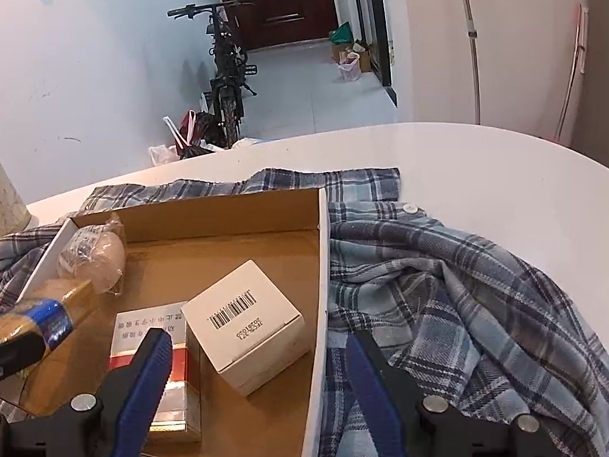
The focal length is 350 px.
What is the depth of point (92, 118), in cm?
120.6
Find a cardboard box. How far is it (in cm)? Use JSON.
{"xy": [183, 247], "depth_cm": 28.6}
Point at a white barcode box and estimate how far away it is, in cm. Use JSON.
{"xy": [249, 330], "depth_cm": 16.8}
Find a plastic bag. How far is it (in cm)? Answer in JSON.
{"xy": [93, 254], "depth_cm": 23.1}
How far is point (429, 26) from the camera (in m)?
0.984
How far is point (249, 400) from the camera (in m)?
0.187
